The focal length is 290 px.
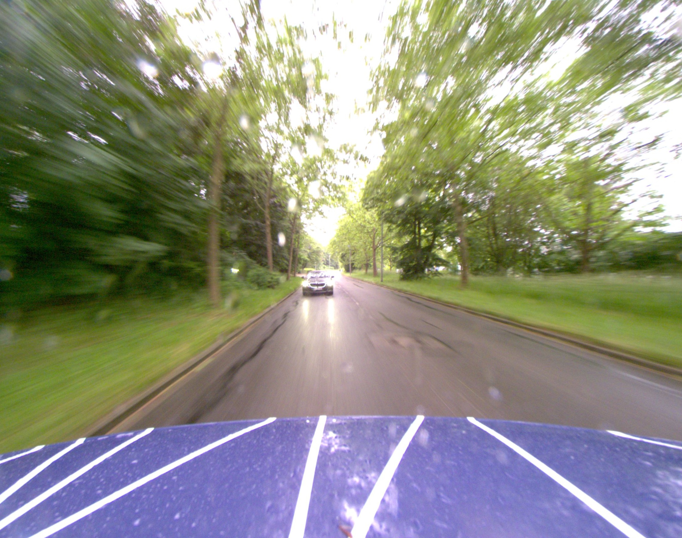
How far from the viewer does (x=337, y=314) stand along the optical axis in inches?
416

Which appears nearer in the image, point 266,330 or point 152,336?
point 152,336

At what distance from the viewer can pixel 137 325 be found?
23.2ft

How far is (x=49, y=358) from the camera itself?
446cm

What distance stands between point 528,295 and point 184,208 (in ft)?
42.8

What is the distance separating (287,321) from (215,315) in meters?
2.24

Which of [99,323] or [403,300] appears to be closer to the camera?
[99,323]

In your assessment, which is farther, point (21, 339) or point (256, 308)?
point (256, 308)

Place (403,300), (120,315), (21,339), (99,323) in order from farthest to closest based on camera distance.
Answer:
1. (403,300)
2. (120,315)
3. (99,323)
4. (21,339)

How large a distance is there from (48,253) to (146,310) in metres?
2.80

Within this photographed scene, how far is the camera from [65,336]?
5484 mm

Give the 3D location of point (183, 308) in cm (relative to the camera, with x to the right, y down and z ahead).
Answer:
(-553, 138, 974)

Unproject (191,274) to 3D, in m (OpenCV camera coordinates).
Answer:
(-7.52, 0.28, 13.95)

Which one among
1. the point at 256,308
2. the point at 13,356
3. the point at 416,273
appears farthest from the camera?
the point at 416,273

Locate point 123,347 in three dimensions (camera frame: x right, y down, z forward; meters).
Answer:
(-4.13, 1.50, 5.19)

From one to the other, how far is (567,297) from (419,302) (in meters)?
5.31

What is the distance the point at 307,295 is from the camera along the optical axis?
17.3m

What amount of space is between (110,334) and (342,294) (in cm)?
1277

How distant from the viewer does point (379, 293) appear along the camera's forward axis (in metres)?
18.6

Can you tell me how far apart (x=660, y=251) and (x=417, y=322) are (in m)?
25.0

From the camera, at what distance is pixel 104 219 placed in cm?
597

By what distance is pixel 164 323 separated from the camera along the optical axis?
7.57 m

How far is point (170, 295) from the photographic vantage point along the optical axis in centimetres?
1076
